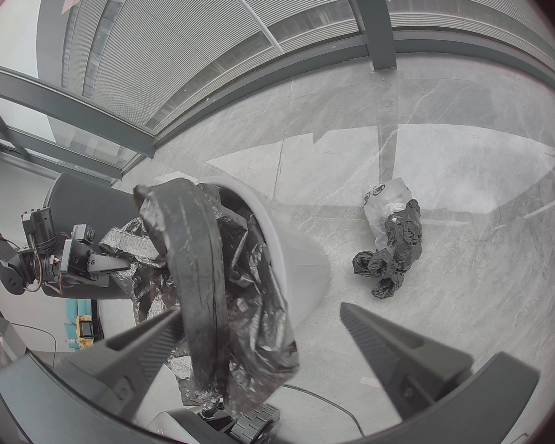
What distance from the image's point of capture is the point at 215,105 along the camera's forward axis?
65.5 cm

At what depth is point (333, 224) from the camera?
336 mm

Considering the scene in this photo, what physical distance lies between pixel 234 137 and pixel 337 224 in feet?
1.54

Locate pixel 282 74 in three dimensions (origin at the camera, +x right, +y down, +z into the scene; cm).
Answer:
(2.9, -51.3, 48.0)

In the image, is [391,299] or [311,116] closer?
[391,299]

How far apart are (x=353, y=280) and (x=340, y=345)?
0.426 ft

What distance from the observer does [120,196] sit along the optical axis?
0.33 metres

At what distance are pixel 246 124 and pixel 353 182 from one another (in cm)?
42.5

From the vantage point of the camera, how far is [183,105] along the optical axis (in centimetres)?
73.6

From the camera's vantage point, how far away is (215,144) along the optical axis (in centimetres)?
61.6

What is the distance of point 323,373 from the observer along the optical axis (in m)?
0.27

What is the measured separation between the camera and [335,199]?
342mm

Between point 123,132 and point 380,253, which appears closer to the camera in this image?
point 380,253

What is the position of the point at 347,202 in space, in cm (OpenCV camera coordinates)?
(14.0, -3.8, 33.0)

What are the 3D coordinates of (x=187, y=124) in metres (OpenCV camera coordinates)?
(-0.497, -0.547, 0.791)

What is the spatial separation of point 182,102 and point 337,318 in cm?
111.6

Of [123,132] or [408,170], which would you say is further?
[123,132]

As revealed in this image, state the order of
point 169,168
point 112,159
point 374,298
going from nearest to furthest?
point 374,298 → point 169,168 → point 112,159

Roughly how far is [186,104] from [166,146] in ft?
1.15

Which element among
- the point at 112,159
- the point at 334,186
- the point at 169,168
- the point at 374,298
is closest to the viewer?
the point at 374,298

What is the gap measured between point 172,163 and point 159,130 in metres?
0.46

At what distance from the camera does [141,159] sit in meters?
1.28

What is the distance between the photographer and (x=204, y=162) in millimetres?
625
